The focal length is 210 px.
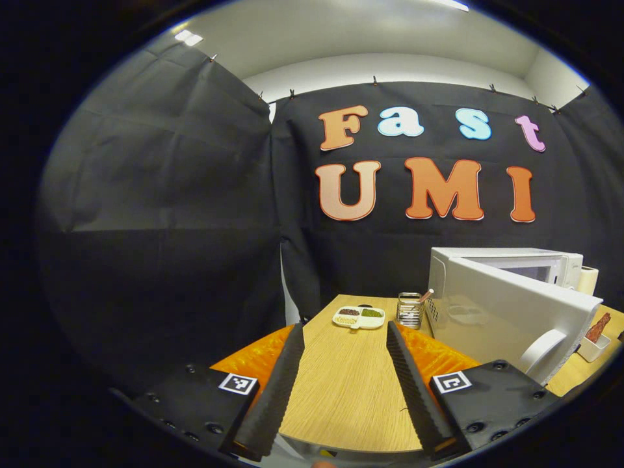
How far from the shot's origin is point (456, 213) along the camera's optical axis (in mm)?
753

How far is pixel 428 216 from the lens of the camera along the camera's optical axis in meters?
0.812

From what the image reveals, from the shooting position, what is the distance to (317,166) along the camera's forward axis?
1.041m

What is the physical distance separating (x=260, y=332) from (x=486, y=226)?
1.214m

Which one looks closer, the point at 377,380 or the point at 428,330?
the point at 377,380

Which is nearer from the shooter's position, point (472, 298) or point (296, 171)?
point (472, 298)

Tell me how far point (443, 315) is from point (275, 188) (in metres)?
1.051

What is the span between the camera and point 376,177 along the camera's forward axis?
903 mm

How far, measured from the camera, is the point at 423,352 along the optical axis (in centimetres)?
8.4

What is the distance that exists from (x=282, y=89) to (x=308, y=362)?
5.854ft

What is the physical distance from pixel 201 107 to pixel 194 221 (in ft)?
1.907

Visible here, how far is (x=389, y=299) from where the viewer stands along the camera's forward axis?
81.0 centimetres

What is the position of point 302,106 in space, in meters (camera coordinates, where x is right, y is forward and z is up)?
(-0.095, 1.120, 0.940)

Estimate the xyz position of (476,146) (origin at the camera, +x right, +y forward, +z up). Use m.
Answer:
(0.762, 0.680, 0.491)

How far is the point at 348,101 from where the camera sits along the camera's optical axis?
1.004 meters

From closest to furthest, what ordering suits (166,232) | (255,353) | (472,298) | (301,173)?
(255,353) < (472,298) < (166,232) < (301,173)

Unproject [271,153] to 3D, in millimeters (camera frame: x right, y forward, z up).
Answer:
(-258, 1160, 546)

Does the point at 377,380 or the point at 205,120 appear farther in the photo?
the point at 205,120

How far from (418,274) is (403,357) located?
2.931 ft

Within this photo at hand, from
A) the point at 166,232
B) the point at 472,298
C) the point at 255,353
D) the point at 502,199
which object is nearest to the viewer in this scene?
the point at 255,353

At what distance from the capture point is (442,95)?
0.731m

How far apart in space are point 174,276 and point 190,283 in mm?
71

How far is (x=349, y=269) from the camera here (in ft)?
3.273
